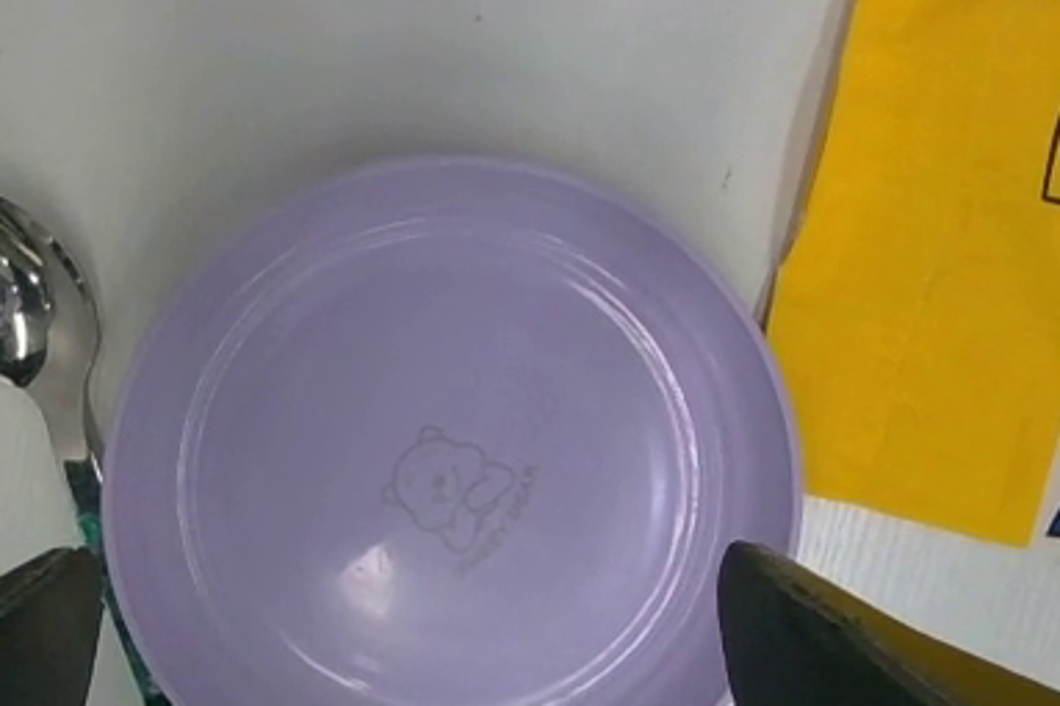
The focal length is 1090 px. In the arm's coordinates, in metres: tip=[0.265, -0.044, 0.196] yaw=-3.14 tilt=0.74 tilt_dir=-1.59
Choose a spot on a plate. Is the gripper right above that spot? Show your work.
Plate: pixel (455, 430)
Where the gripper would land: (400, 419)
Offset right in the image ~ 0.017 m
Offset up in the image ~ -0.003 m
Image right, in the arm's axes = (cos(yaw), sin(yaw)) = (cos(-3.14), sin(-3.14)) = (-1.000, -0.002)
Image up, in the arm's axes = (-sin(yaw), cos(yaw)) = (0.002, -1.000)
Move = offset right * image right + offset up * image up = 0.017 * (-1.000, -0.002) + (-0.003) * (0.002, -1.000) = (-0.017, 0.003) m
Goal = tip + move = (0.265, -0.044) + (-0.017, 0.003) = (0.248, -0.041) m
Length of the move = sqrt((-0.017)**2 + 0.003**2) = 0.017 m
Lined up (within 0.02 m)? 0.017 < 0.02, so yes
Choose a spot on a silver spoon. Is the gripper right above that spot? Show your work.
Silver spoon: pixel (17, 294)
Where the gripper would land: (400, 419)
Offset right in the image ~ -0.108 m
Offset up in the image ~ 0.039 m
Image right, in the arm's axes = (cos(yaw), sin(yaw)) = (cos(-3.14), sin(-3.14)) = (-1.000, -0.002)
Image up, in the arm's axes = (-sin(yaw), cos(yaw)) = (0.002, -1.000)
Move = offset right * image right + offset up * image up = -0.108 * (-1.000, -0.002) + 0.039 * (0.002, -1.000) = (0.108, -0.039) m
Goal = tip + move = (0.265, -0.044) + (0.108, -0.039) = (0.373, -0.083) m
Length of the move = sqrt(0.108**2 + (-0.039)**2) = 0.115 m
Lined up (within 0.02 m)? 0.115 >= 0.02, so no
